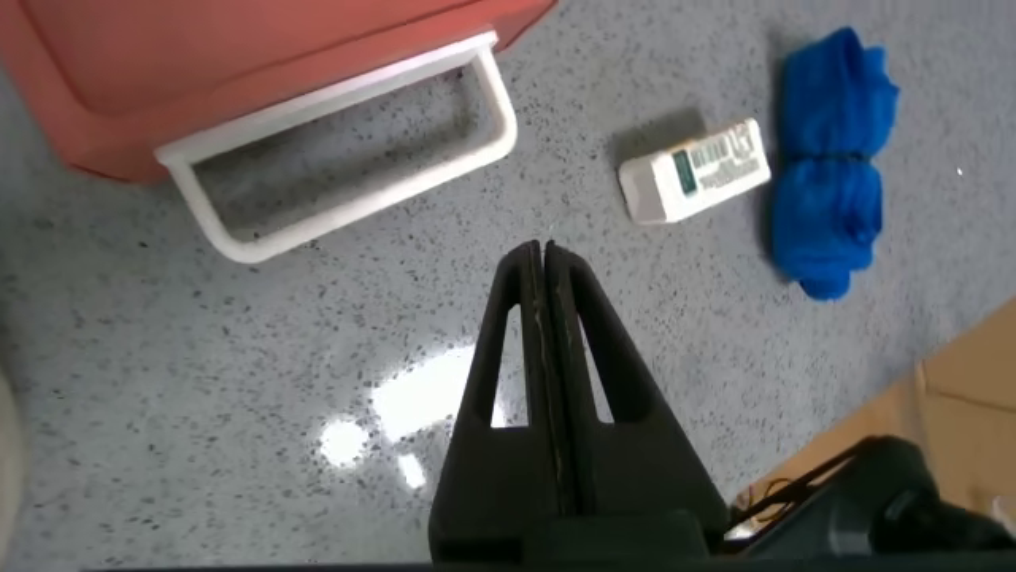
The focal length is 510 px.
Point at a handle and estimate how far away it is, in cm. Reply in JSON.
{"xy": [351, 92], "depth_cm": 21.3}
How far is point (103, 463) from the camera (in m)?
0.24
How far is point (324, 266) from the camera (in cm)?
26.6
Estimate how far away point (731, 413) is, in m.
0.38
